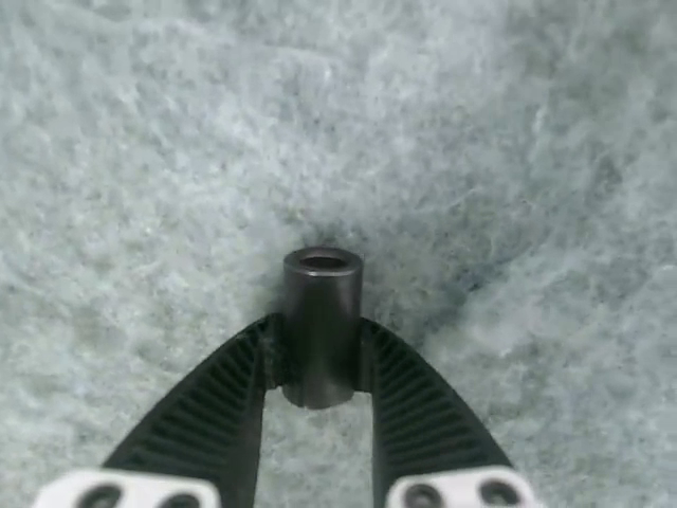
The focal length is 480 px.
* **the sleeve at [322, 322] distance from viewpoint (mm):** 106
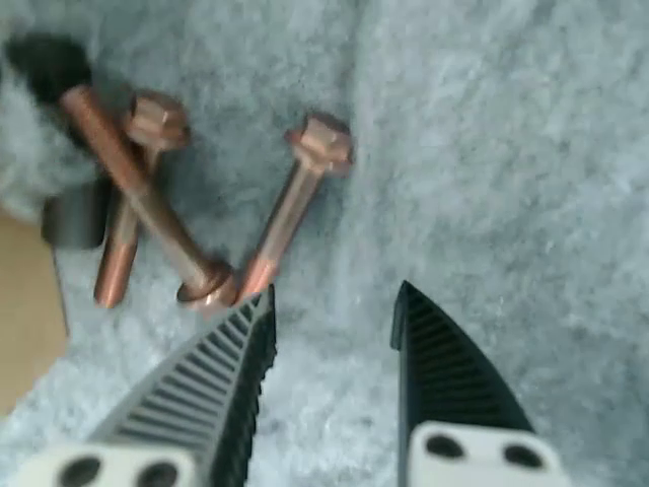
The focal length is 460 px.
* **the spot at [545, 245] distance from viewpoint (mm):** 143
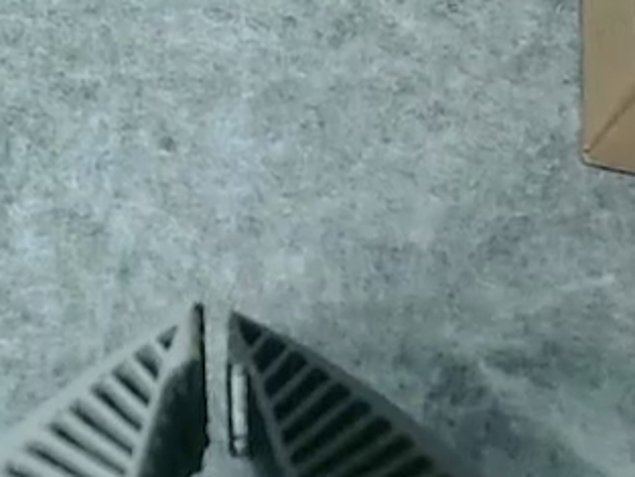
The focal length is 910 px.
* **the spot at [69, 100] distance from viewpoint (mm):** 210
